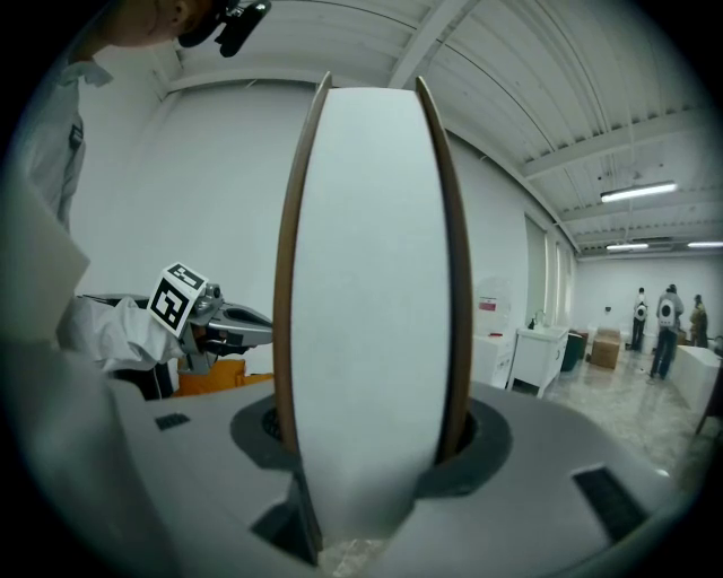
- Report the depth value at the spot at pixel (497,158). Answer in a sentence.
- The depth of the spot at pixel (497,158) is 51.1in.
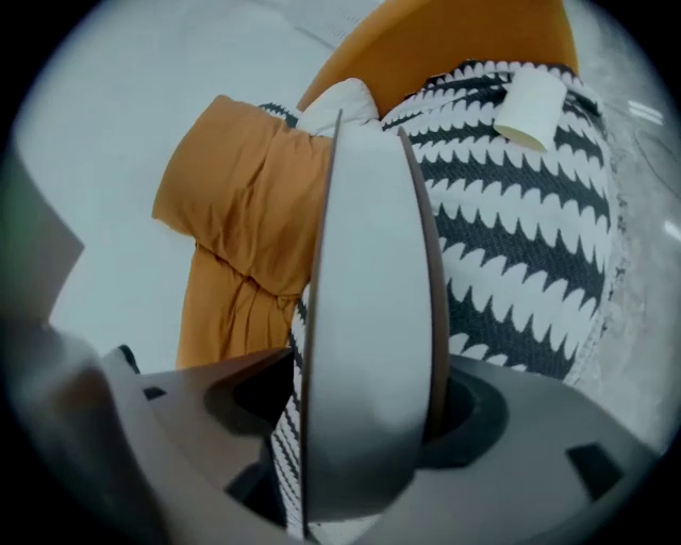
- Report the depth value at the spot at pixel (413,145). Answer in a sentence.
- The depth of the spot at pixel (413,145) is 7.0in.
